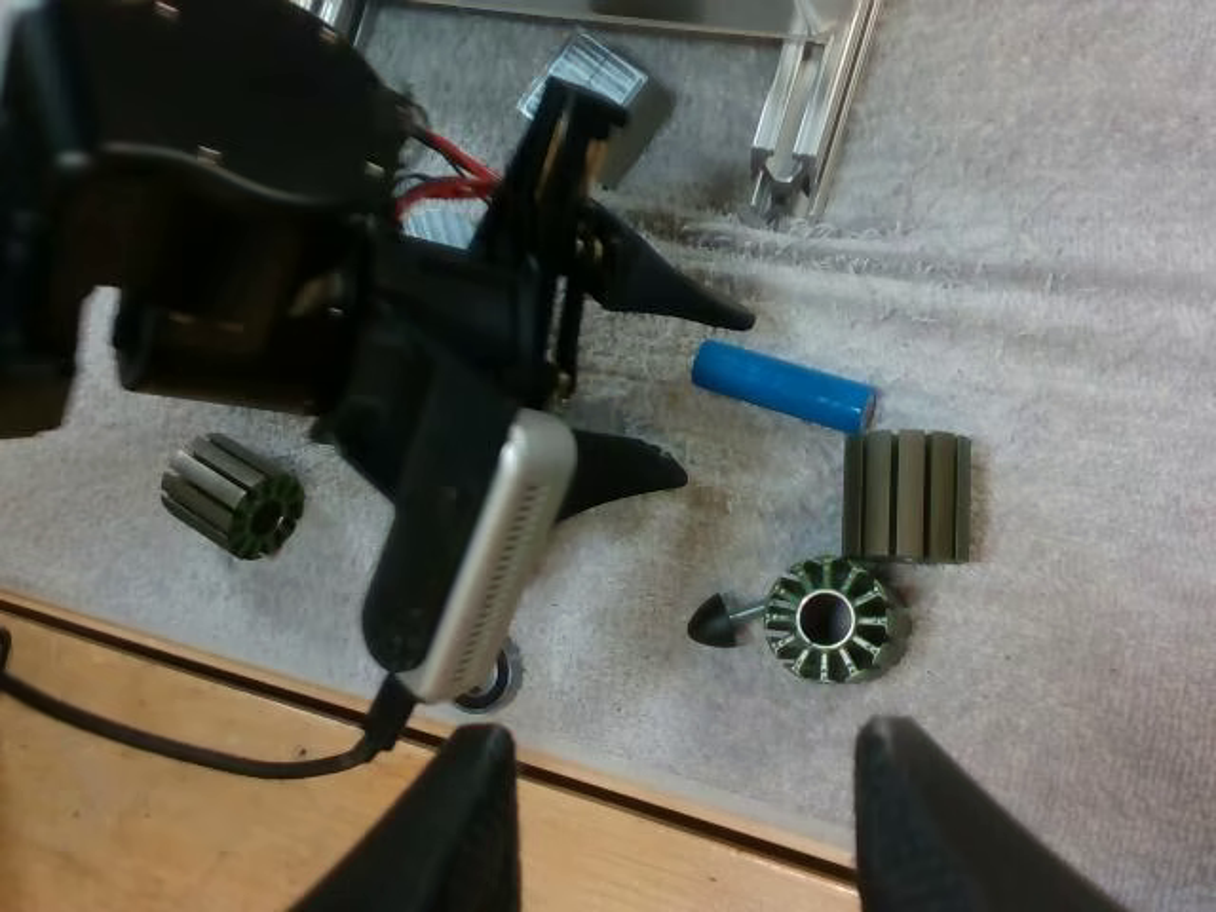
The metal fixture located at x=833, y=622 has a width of 4 centimeters.
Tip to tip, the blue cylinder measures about 7 centimeters.
